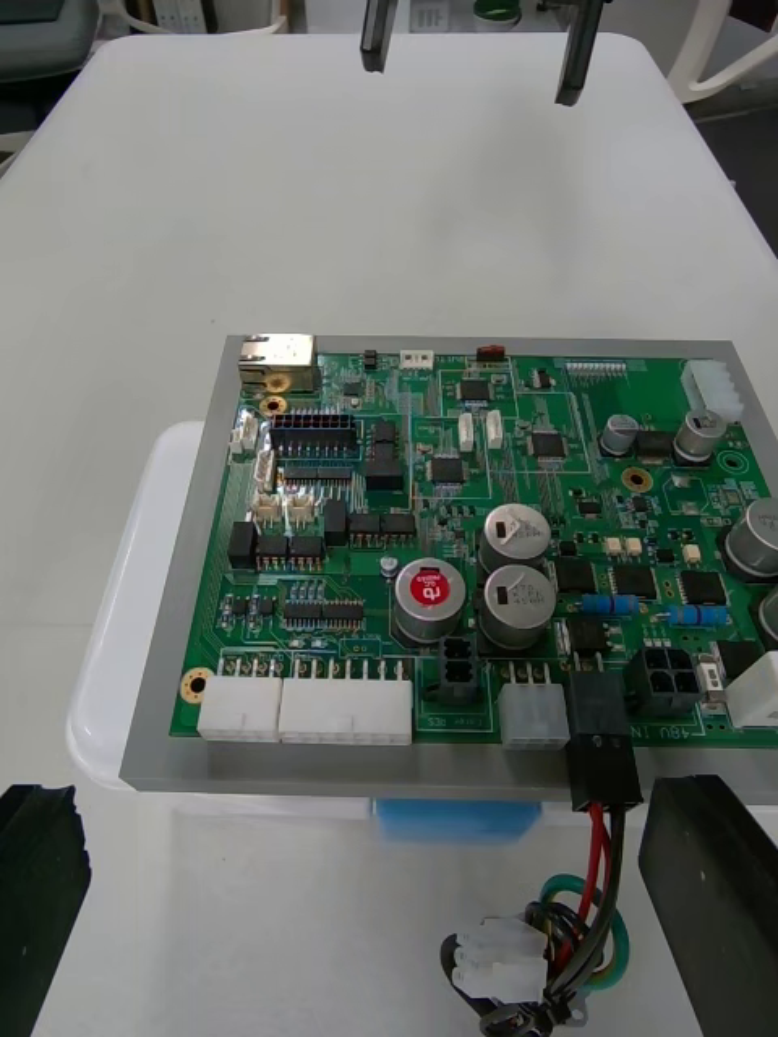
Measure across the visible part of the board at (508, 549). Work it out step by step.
Actual span ≈ 14.8 cm
Opposite edges: (210, 543), (720, 554)
Apparent span = √((720 − 210)² + (554 − 543)²) = 510 px
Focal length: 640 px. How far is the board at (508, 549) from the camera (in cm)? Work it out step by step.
Depth = focal length × actual span / apparent span = 640 × 14.8 / 510 = 18.6 cm
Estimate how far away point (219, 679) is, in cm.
15.2
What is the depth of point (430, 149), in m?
0.658
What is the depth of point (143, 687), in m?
0.161
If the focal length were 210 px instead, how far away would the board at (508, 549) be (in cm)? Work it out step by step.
Depth = focal length × actual span / apparent span = 210 × 14.8 / 510 = 6.1 cm
